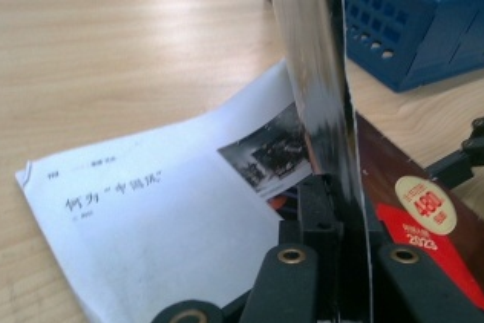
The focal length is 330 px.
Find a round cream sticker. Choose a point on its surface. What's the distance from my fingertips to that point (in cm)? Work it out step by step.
Where the fingertips would meet: at (321, 205), depth: about 11.4 cm
Round cream sticker: at (425, 199), depth: about 21.1 cm
Ahead = object depth - fingertip depth = 21.1 - 11.4 = 9.7 cm
Right of the fingertips: about 7.4 cm
Down from the fingertips: about 0.3 cm
Straight-line distance = sqrt(ahead^2 + right^2 + down^2) = sqrt(9.7^2 + 7.4^2 + 0.3^2) = 12.2 cm
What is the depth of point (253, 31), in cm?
38.7
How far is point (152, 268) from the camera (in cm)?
17.6
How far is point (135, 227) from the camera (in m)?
0.19
